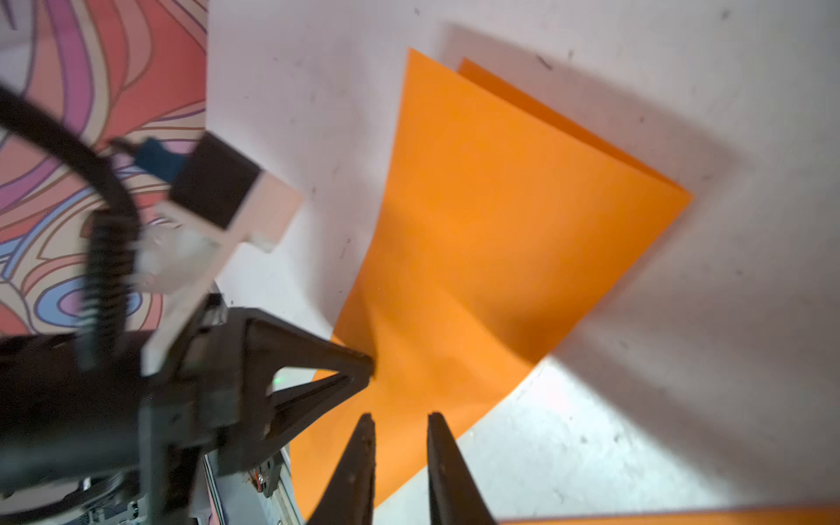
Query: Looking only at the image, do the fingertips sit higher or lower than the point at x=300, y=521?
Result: higher
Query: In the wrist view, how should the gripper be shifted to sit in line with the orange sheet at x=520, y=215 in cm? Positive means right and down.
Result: 4.3, -5.3
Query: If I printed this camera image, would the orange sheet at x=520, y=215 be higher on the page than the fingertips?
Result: yes
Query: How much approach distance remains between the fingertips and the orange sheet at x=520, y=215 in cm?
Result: 4.5
